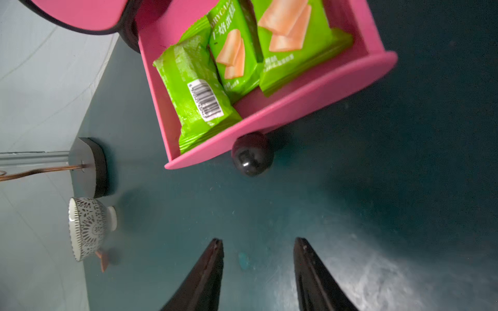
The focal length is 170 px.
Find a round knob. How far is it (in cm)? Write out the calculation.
Position in the image: (251, 155)
Edge pixels: (244, 135), (260, 173)
Size in pixels = √((260 − 244)² + (173 − 135)²) = 41 px
Real size ≈ 2.7 cm
Depth = focal length × real size ÷ size in pixels = 170 × 2.7 ÷ 41 = 11.2 cm
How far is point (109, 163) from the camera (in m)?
0.395
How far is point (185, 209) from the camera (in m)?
0.224
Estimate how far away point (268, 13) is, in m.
0.102
